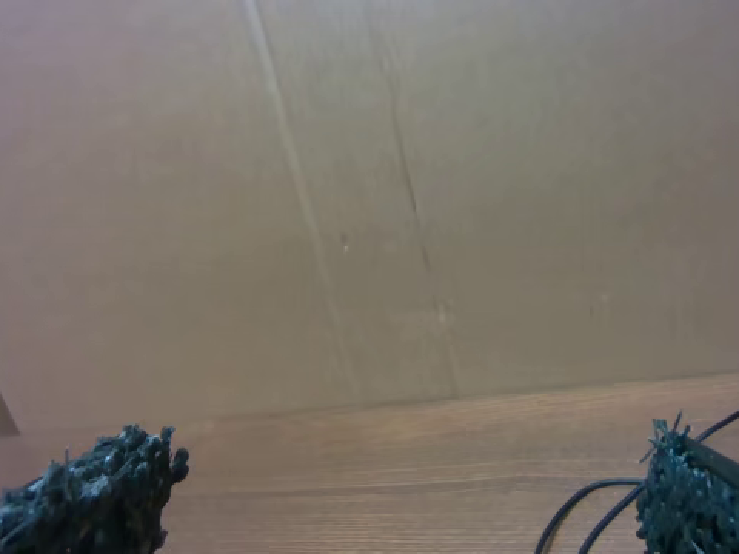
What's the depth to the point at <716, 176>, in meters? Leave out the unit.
0.471
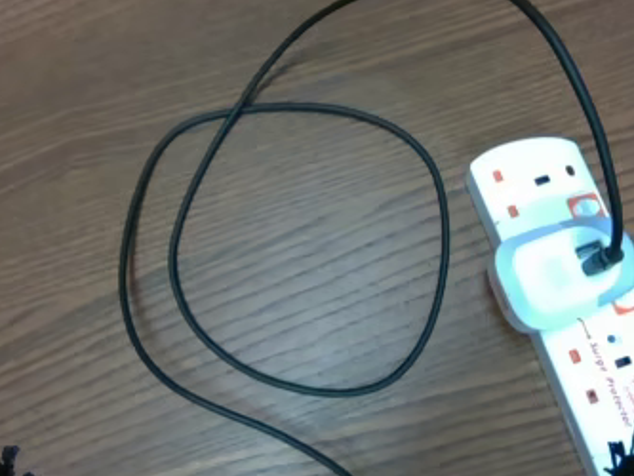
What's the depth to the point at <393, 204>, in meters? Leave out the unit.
0.385
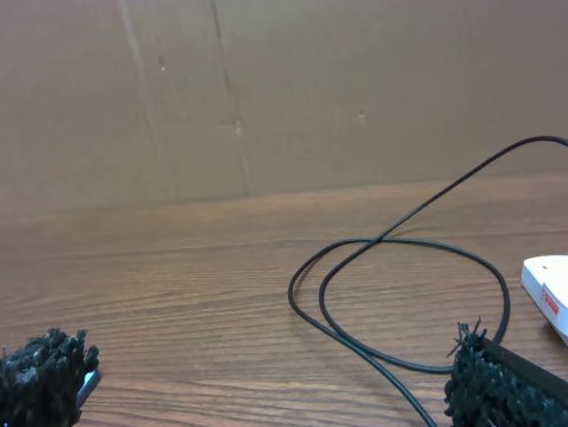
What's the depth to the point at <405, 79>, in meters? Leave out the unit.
0.549
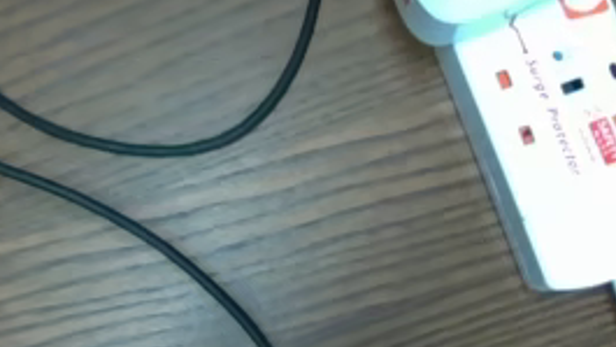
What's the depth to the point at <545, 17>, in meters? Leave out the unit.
0.300
